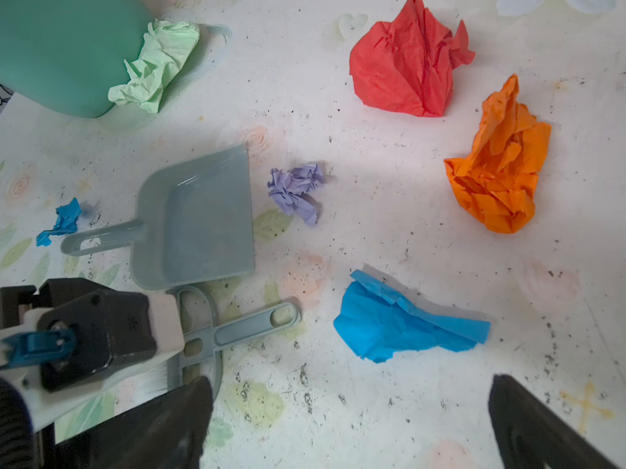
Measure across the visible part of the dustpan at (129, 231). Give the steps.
Real span ~ 19.3 cm
Edge pixels: (61, 246), (250, 207)
Span in the image = sqrt((250 - 61)**2 + (246 - 207)**2) = 193 px
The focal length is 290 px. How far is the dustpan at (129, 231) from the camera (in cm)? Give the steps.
Distance = focal length * real span / span in the image = 290 * 19.3 / 193 = 29.0 cm
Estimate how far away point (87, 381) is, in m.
0.12
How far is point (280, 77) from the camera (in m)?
0.31
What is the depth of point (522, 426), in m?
0.08
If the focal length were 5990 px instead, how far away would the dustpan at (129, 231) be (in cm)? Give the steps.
Distance = focal length * real span / span in the image = 5990 * 19.3 / 193 = 599.0 cm
